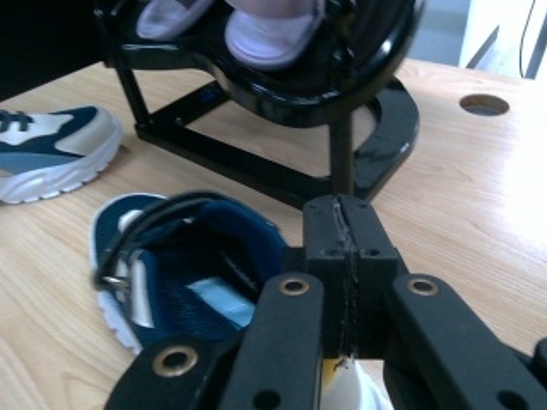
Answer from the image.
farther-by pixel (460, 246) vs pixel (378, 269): 0.173 metres
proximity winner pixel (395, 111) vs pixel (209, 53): pixel (209, 53)
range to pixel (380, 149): 0.322 metres
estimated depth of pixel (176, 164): 0.365 metres
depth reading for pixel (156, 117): 0.415 metres
